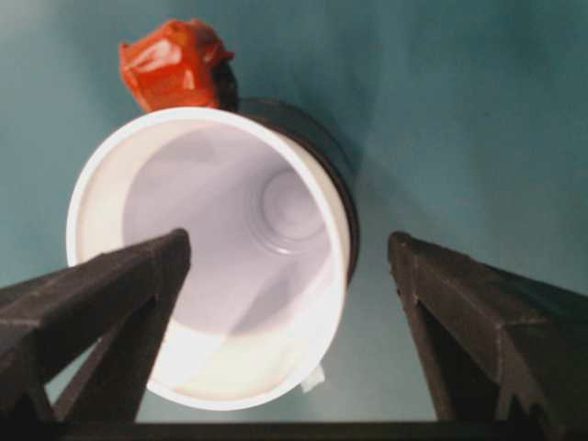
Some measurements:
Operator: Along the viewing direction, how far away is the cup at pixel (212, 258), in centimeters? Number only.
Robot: 19.0
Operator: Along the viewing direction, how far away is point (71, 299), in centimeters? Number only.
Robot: 7.5
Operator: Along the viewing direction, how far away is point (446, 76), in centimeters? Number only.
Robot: 20.3
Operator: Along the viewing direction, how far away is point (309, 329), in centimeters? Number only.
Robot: 16.1
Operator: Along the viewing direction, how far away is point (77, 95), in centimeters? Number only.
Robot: 21.3
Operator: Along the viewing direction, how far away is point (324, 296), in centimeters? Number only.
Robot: 17.1
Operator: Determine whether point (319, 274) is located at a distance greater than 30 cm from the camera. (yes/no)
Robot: no
